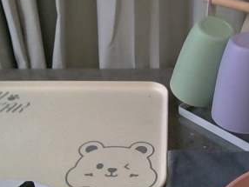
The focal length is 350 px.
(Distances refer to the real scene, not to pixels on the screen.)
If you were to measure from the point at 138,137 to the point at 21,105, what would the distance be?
222 millimetres

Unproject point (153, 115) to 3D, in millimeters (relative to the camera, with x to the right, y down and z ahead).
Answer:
(47, 35, 547)

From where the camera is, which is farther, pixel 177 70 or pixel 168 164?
pixel 177 70

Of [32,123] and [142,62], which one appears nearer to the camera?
[32,123]

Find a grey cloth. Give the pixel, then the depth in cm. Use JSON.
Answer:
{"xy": [209, 177], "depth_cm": 40.4}

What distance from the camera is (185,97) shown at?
1.558 feet

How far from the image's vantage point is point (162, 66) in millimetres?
692

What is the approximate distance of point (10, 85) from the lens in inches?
25.97

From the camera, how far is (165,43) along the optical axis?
67.2 cm

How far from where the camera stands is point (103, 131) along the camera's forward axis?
1.695ft

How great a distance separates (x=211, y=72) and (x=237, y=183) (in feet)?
0.599

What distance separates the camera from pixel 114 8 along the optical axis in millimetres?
610

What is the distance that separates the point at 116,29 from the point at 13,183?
34.4 cm

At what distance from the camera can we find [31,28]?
2.232 ft

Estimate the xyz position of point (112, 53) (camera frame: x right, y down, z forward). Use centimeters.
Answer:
(-2.1, -7.6, 67.4)

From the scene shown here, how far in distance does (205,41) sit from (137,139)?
170mm

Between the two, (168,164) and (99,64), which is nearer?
(168,164)

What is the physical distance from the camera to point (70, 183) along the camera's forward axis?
427 millimetres
